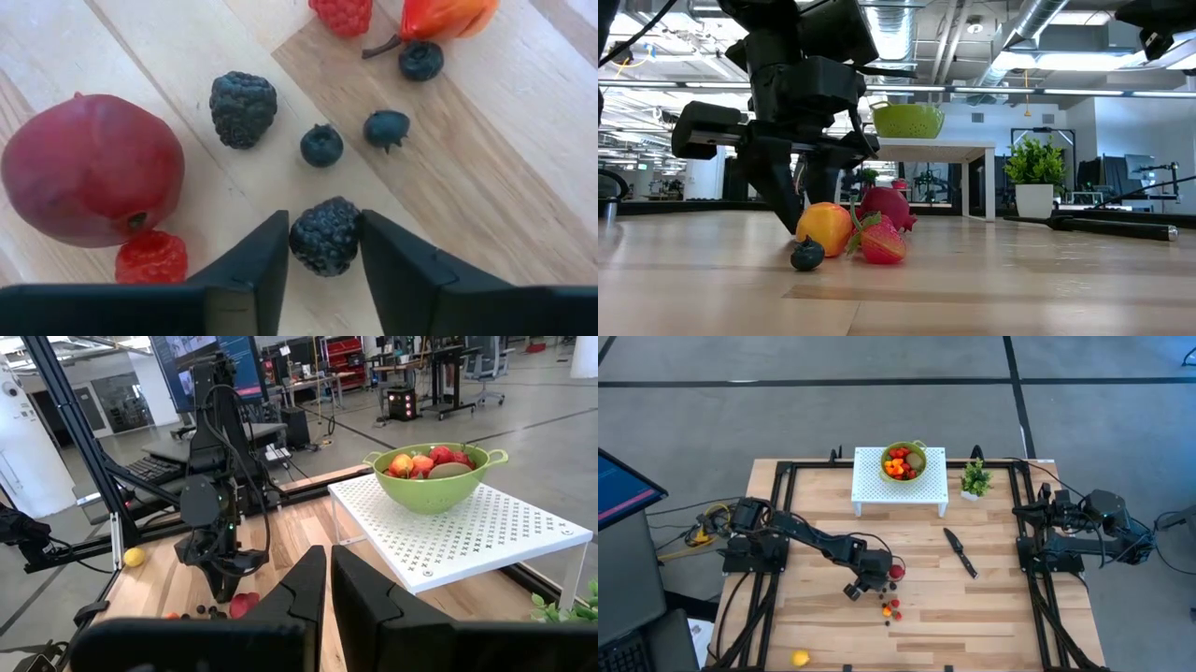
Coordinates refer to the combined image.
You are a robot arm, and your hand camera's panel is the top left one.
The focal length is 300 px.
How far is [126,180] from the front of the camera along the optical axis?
0.081m

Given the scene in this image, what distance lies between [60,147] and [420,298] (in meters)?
0.095

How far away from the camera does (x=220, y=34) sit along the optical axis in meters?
0.120

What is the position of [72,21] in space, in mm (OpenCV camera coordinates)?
(-94, -62, 123)

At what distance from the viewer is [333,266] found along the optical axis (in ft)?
0.316

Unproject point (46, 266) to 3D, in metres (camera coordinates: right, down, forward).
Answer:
(-0.099, 0.037, 0.116)

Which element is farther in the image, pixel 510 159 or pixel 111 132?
pixel 510 159

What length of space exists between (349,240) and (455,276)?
0.040 metres

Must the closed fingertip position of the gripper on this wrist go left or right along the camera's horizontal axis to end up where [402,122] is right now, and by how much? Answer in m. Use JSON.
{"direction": "right", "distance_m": 0.024}

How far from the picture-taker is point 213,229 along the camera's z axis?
11.5 centimetres

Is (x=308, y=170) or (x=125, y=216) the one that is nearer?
(x=125, y=216)

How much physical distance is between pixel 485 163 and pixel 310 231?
7.0cm

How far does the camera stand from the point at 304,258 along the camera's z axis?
9.8cm

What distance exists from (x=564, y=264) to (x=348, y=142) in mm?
89

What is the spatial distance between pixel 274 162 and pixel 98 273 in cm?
8.0

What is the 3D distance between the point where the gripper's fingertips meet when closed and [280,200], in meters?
0.020

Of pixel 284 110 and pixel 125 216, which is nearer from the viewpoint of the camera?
pixel 125 216

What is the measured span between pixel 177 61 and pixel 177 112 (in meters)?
0.021

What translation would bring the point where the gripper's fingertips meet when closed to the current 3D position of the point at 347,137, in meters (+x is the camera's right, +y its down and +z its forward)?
(0.007, -0.032, 0.005)

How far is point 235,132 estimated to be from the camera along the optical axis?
10.4cm

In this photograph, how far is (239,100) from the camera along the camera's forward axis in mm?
100

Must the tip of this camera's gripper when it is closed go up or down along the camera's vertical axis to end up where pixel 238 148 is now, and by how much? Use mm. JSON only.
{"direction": "up", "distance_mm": 27}

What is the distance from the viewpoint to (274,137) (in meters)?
0.116

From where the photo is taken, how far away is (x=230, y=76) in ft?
0.337

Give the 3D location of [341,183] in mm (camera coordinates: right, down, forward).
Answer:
(15, 5, 114)
